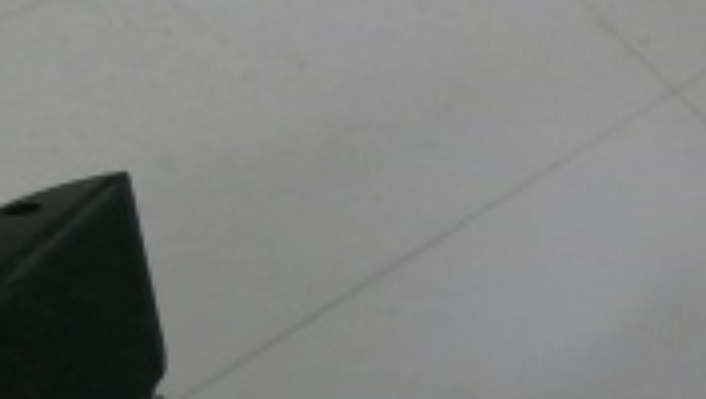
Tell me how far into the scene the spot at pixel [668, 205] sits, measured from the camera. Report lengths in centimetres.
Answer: 16.0
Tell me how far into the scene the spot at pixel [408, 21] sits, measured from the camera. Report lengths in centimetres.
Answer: 18.8
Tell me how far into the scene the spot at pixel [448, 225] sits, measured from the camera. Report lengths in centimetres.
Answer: 16.0
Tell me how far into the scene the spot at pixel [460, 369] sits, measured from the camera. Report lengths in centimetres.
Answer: 14.4
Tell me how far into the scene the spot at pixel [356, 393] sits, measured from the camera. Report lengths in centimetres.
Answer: 14.2
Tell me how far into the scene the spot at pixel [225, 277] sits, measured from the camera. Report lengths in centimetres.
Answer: 15.6
